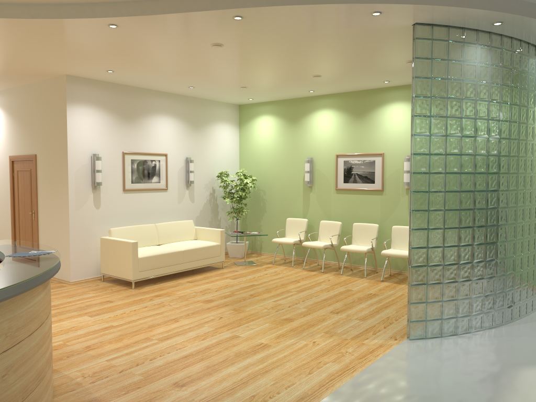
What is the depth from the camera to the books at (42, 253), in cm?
384.8
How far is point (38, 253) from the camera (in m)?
3.81
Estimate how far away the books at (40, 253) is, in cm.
386.6
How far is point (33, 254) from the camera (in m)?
3.80
